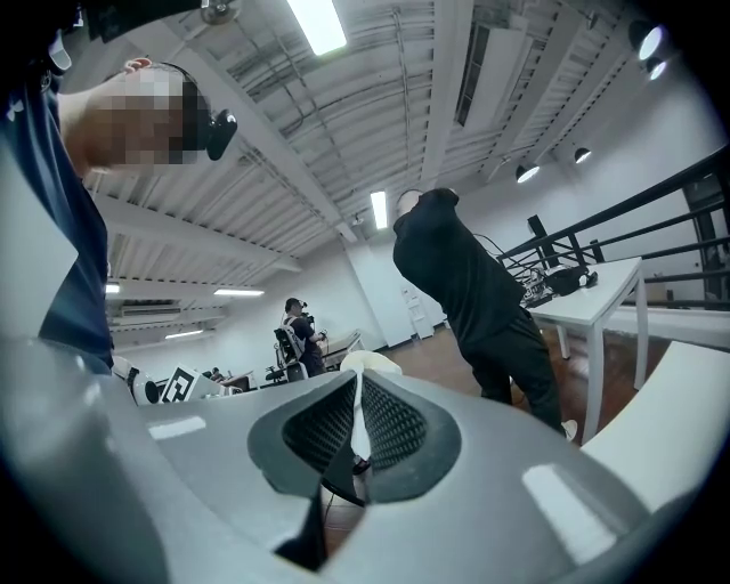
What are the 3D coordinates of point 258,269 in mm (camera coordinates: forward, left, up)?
(3686, 2445, 393)

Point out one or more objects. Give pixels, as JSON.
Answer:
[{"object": "tissue", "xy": [372, 363]}]

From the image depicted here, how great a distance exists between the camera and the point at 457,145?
224.9 cm

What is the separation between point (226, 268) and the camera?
117.92 inches

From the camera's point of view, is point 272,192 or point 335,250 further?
point 335,250

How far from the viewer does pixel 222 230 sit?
2.087 metres

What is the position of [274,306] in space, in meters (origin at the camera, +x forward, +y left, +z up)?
(4.417, 2.420, -0.542)

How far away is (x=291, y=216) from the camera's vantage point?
8.534ft

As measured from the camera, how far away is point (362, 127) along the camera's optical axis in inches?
61.04

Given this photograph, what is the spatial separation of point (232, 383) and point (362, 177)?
3114 mm

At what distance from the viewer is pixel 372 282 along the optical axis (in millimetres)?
3854

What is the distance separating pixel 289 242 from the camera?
3.333m

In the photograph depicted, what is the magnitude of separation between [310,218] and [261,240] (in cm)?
97.4

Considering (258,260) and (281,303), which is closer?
(258,260)

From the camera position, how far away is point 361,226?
3947 mm

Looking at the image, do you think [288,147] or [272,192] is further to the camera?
[272,192]

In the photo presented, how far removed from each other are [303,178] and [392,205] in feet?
8.079

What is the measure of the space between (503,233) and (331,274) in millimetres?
4157
